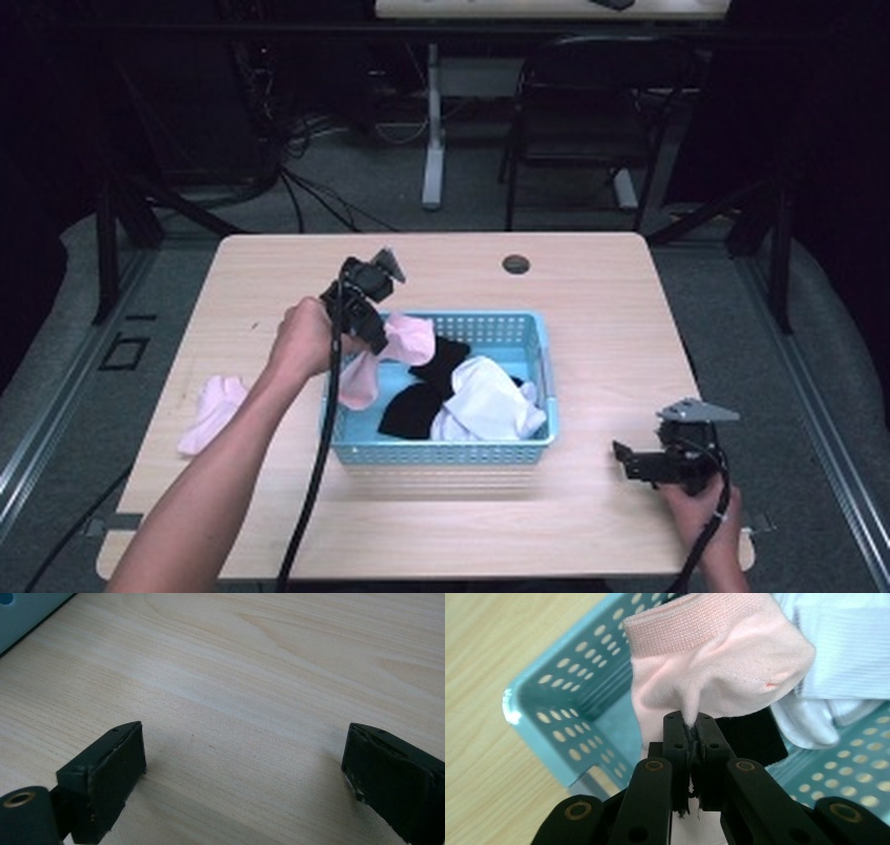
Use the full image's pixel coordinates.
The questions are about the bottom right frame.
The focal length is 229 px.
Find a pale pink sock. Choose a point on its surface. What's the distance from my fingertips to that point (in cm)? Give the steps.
Where the fingertips would meet: at (686, 734), depth ~ 11.4 cm
Pale pink sock: at (717, 672), depth ~ 11.0 cm
Ahead = object depth - fingertip depth = 11.0 - 11.4 = -0.4 cm
Right of the fingertips ~ 1.4 cm
Down from the fingertips ~ -3.0 cm
Total distance = sqrt(ahead**2 + right**2 + down**2) = sqrt((-0.4)**2 + 1.4**2 + (-3.0)**2) = 3.3 cm
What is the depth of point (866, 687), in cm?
19.0
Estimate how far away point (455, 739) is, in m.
0.21
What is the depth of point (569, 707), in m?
0.19
